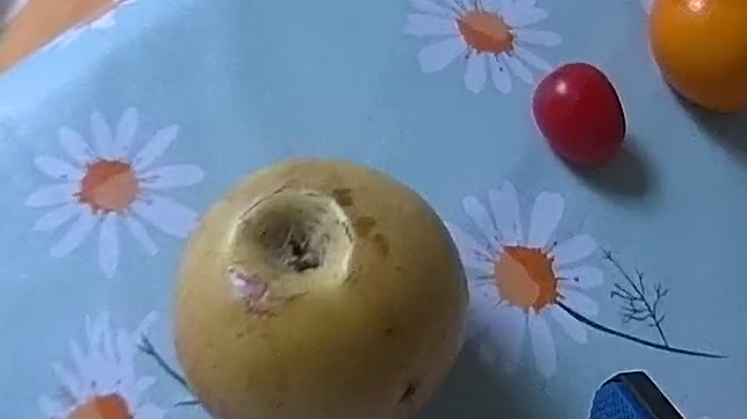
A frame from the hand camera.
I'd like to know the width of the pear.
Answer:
6.5 cm
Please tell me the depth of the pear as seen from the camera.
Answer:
14.0 cm
